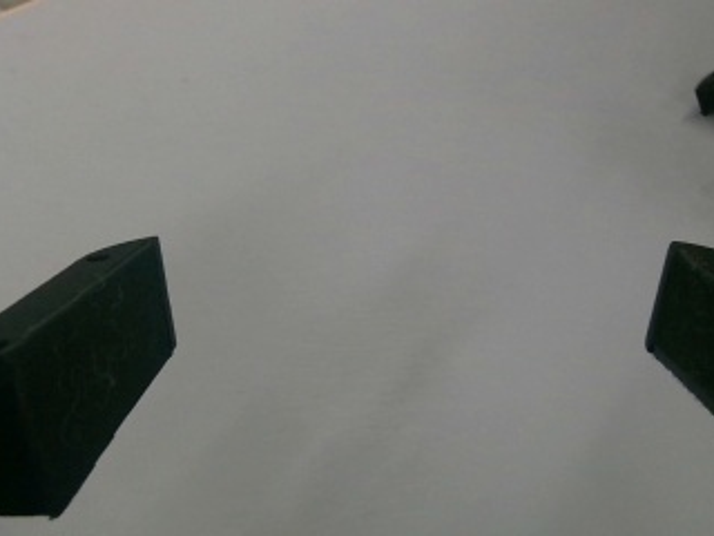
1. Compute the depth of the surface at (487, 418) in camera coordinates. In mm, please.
188 millimetres
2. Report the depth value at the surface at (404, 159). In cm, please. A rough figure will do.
25 centimetres
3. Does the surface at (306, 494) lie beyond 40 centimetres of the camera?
no
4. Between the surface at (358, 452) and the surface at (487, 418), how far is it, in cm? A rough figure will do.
5 centimetres
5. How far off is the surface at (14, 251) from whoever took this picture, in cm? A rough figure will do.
23 centimetres
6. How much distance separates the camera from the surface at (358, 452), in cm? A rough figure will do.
18 centimetres
